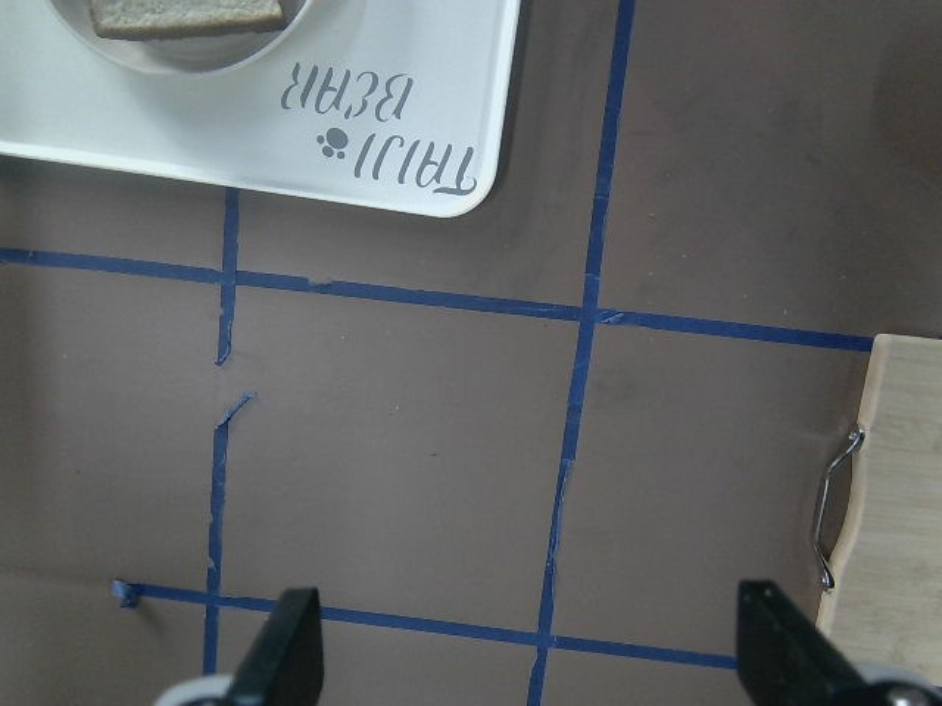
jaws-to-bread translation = 19.5 centimeters to the left / 23.3 centimeters up / 28.8 centimeters forward.
